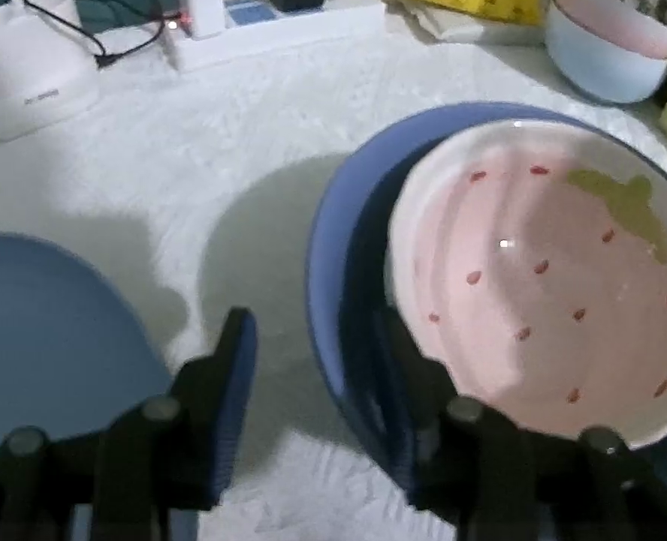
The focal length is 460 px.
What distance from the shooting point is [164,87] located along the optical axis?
29.9cm

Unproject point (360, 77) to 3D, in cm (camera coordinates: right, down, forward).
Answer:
(2.1, -14.2, 32.0)

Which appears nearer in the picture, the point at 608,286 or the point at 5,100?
the point at 608,286

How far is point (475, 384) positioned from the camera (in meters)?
0.148

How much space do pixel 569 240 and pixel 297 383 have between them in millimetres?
123

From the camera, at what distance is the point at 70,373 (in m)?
0.160

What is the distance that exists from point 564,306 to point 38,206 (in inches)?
10.71

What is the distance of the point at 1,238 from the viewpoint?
156 millimetres

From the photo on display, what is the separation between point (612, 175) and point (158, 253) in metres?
0.208

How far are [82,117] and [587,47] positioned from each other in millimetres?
376

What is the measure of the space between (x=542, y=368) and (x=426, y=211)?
69 mm

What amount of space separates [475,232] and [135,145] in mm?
212

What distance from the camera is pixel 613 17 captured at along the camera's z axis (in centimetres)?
24.4

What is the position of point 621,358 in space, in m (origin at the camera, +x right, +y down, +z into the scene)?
(0.100, 0.034, 0.136)

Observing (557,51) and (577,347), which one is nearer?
(577,347)

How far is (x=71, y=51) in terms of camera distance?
0.917 feet

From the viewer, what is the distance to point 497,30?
0.357 m

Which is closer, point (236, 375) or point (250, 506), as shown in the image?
point (236, 375)

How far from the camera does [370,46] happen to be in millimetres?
347

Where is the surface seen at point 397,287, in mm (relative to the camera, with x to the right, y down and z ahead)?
(17, 4, 120)

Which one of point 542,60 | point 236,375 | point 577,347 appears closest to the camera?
point 236,375

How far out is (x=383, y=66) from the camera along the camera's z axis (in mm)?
330

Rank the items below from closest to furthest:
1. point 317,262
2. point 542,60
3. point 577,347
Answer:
1. point 317,262
2. point 577,347
3. point 542,60
